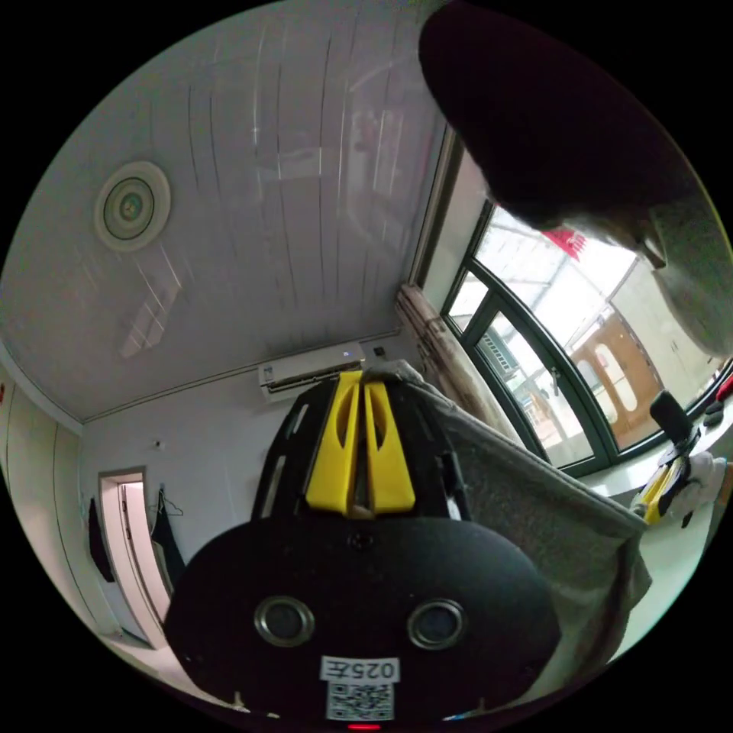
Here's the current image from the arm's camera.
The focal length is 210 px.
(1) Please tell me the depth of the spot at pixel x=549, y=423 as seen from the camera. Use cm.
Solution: Estimated at 150.2 cm.
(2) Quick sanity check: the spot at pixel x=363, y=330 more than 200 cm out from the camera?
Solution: yes
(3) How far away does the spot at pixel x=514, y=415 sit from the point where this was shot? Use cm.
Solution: It's about 182.9 cm away.
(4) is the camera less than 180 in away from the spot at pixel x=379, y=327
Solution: yes
